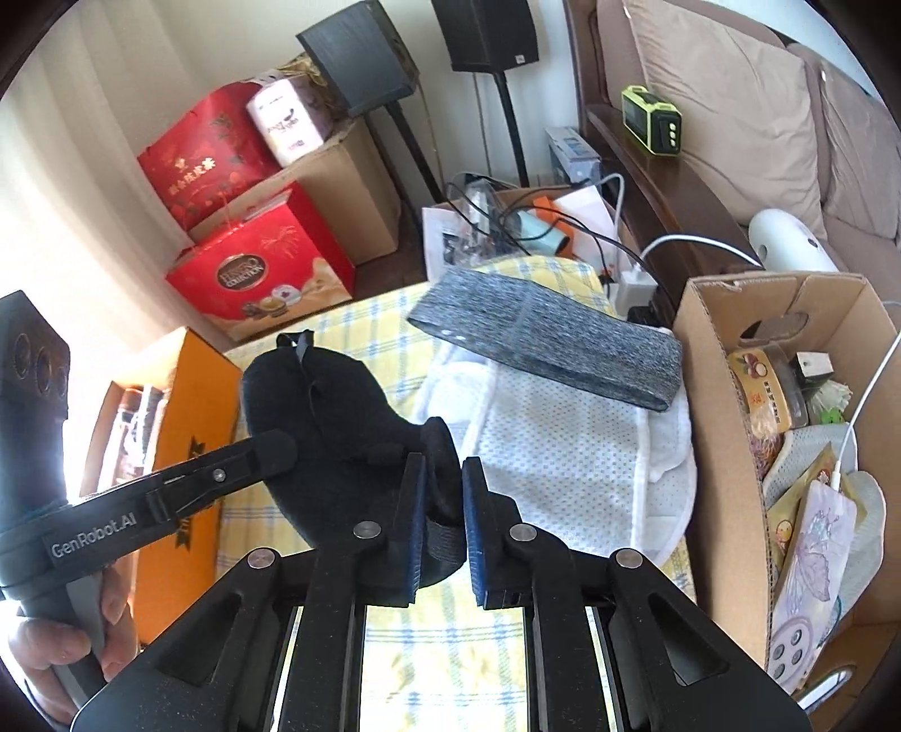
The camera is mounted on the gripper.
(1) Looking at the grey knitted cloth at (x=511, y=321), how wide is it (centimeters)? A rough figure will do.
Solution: The real-world width of the grey knitted cloth at (x=511, y=321) is close to 6 centimeters.
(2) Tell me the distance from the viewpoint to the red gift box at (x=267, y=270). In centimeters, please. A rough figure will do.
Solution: The estimated depth of the red gift box at (x=267, y=270) from the camera is 55 centimeters.
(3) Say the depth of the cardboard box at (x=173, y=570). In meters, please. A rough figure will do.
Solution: The range from the camera to the cardboard box at (x=173, y=570) is 0.18 meters.
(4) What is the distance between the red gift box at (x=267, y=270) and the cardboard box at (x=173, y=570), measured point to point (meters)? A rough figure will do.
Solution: The actual distance between the red gift box at (x=267, y=270) and the cardboard box at (x=173, y=570) is close to 0.51 meters.
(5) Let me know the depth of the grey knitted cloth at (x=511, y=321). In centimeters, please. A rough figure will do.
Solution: The grey knitted cloth at (x=511, y=321) is at a depth of 23 centimeters.
